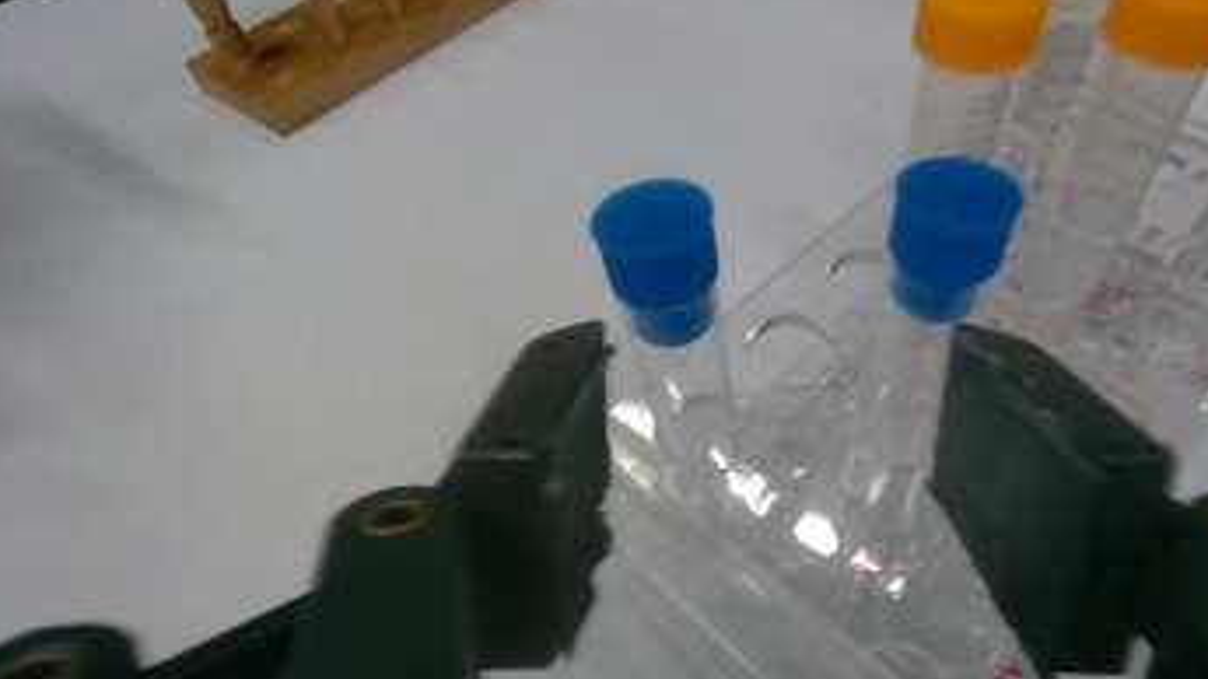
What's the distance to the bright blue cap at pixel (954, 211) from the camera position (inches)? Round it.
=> About 4in
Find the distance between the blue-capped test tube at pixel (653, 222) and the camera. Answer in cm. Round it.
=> About 10cm
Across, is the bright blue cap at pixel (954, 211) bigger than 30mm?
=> No
